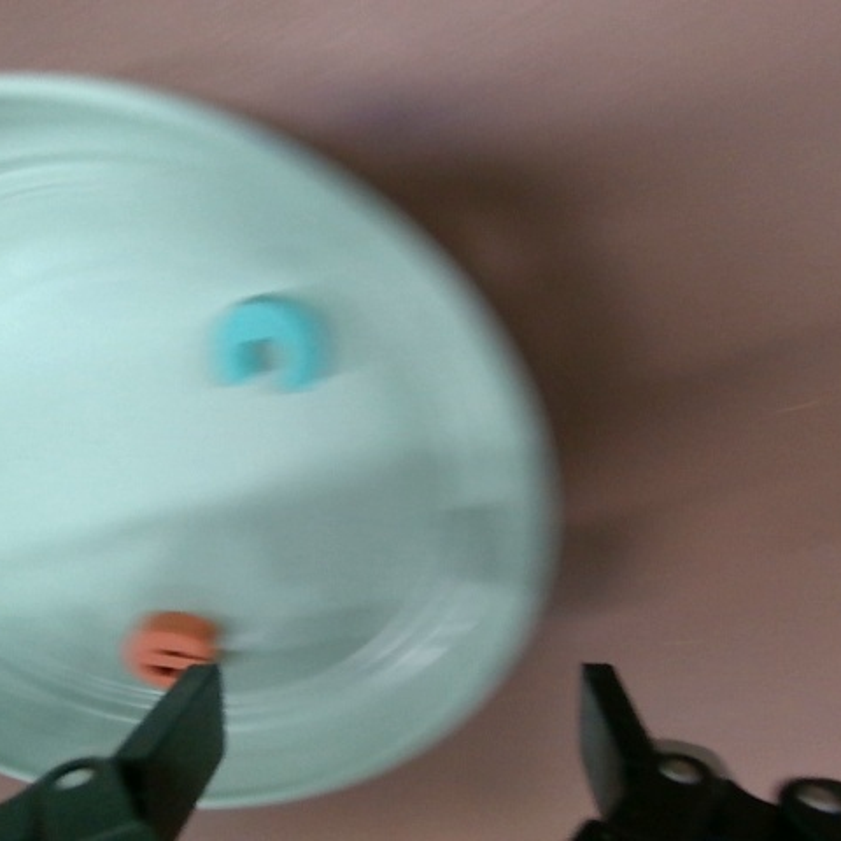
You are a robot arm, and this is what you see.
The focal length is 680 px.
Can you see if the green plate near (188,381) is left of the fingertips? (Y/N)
Y.

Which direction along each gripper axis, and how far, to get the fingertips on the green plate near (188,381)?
5.3 cm left; 7.3 cm up; 0.9 cm forward.

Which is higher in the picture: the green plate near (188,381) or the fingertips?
The green plate near (188,381).

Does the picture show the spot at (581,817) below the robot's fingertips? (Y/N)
Y.

